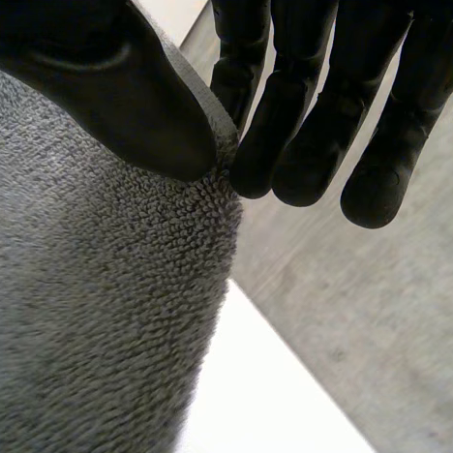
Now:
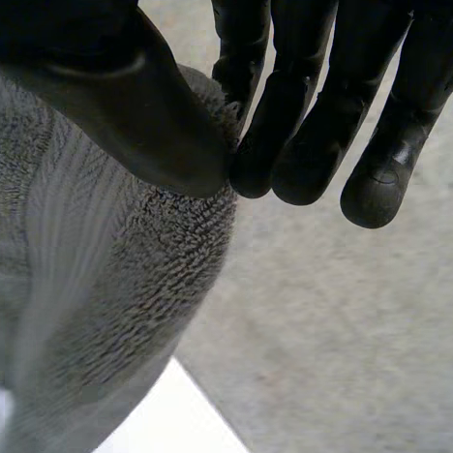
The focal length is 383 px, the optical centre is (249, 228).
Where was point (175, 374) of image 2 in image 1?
[339, 423]
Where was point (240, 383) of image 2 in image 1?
[409, 437]
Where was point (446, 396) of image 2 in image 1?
out of view
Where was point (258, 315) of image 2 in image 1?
[423, 365]
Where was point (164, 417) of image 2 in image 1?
out of view
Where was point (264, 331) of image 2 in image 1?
[431, 383]
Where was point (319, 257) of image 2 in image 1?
out of view
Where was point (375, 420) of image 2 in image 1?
out of view
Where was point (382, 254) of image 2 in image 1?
out of view
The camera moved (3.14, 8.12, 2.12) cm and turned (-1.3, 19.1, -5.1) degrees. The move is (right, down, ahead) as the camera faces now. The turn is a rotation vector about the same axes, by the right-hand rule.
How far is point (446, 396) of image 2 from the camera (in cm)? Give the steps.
Match in image 1: out of view, so can't triangulate
Depth ~ 64.7 cm
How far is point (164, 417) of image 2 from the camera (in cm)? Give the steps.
Match in image 1: out of view, so can't triangulate
Depth ~ 59.9 cm
